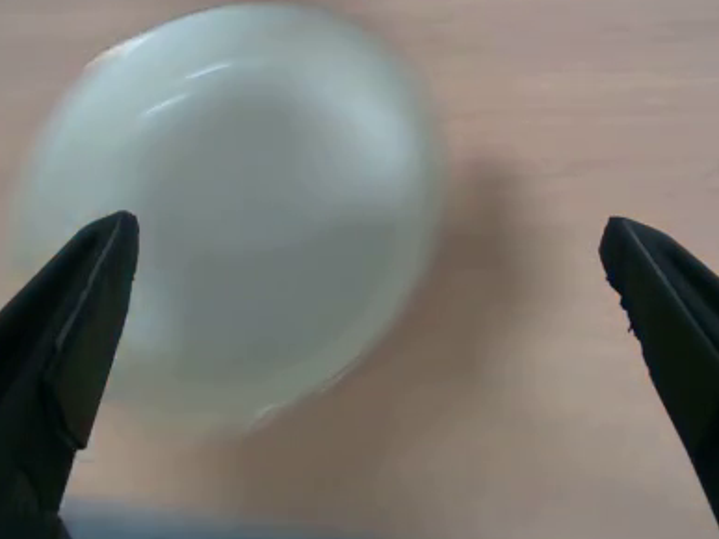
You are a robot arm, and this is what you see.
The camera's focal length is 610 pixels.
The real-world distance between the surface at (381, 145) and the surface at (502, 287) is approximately 62 millimetres.
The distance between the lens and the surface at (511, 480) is 180 millimetres.
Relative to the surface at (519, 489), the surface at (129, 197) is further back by 44 millimetres.
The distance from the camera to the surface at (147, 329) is 210 millimetres.
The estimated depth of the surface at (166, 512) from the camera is 200 millimetres.
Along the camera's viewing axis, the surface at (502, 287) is 194 millimetres out.
